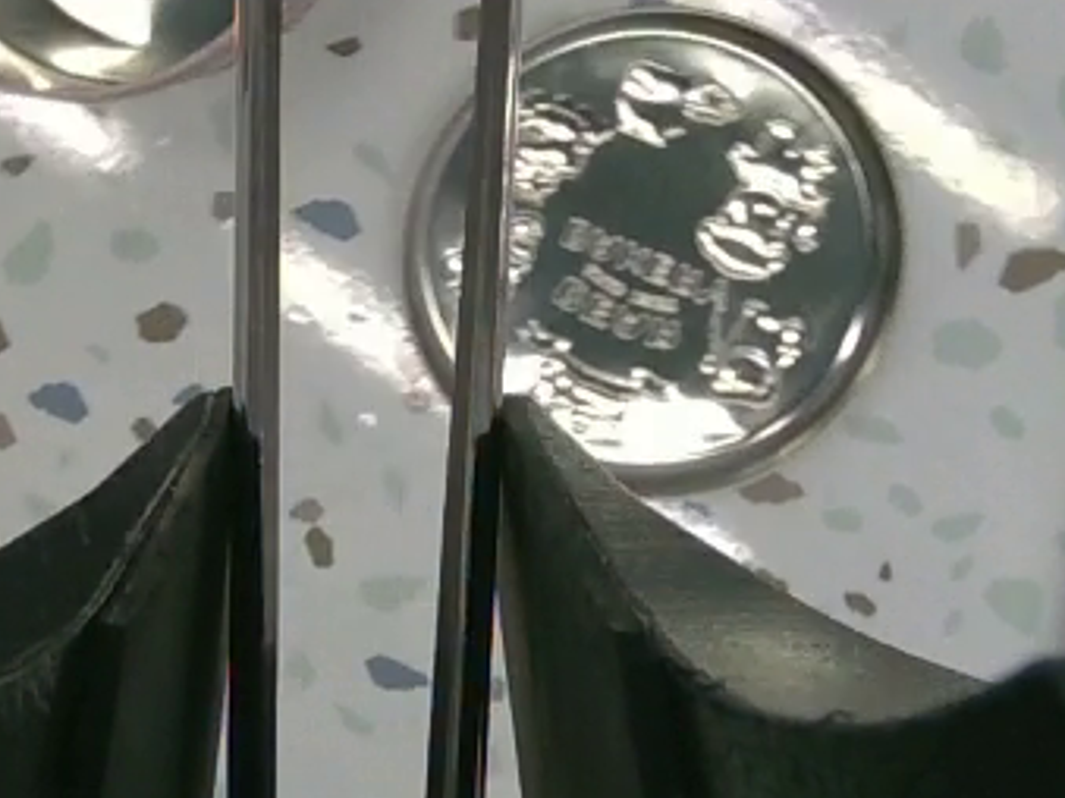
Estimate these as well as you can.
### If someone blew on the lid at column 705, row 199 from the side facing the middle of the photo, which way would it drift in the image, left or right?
right

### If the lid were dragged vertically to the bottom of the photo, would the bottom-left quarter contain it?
no

